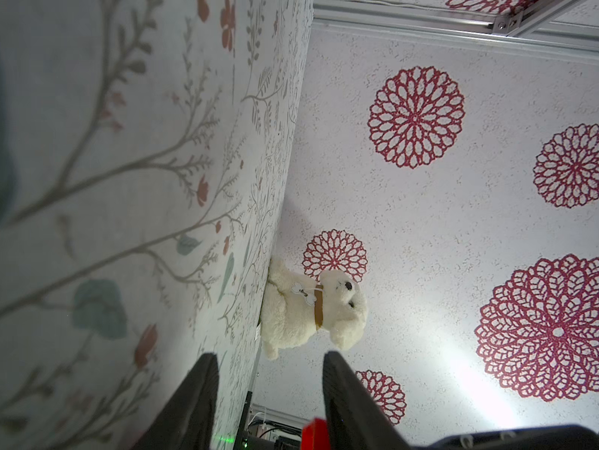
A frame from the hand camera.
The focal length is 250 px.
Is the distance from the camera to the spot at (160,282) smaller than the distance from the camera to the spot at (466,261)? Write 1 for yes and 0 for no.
1
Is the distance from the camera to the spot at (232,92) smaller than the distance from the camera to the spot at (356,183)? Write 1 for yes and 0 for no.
1
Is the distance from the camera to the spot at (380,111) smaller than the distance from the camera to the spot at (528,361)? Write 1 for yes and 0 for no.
1
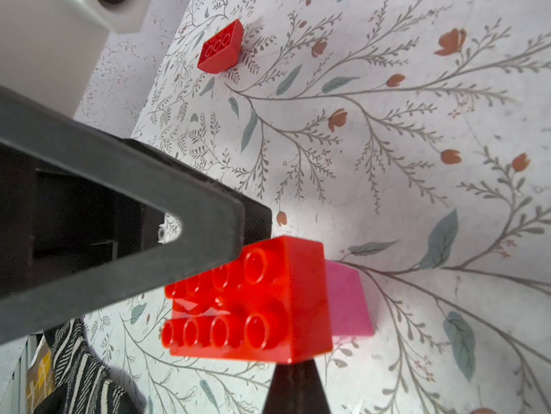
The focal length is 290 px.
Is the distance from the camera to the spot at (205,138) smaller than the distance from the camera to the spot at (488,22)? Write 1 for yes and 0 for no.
0
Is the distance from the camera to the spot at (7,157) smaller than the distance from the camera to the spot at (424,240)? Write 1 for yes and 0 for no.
1
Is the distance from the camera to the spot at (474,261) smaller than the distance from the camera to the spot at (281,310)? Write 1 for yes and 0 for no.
0
